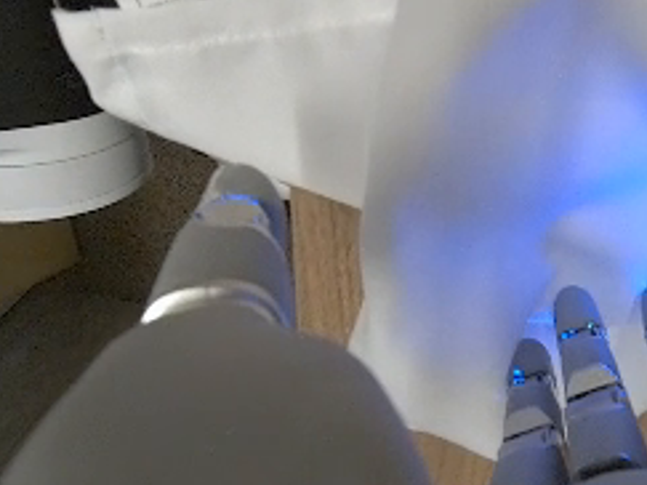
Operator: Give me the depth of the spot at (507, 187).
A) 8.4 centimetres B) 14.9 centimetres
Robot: B
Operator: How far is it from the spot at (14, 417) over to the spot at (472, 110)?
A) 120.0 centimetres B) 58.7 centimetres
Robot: A
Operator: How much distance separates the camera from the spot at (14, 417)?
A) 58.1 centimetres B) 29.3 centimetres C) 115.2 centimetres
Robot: C
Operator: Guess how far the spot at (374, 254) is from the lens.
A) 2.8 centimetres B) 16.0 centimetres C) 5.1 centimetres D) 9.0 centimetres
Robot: B
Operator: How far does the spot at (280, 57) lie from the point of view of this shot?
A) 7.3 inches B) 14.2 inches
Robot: A
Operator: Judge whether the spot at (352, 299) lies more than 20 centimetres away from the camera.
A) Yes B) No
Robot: A
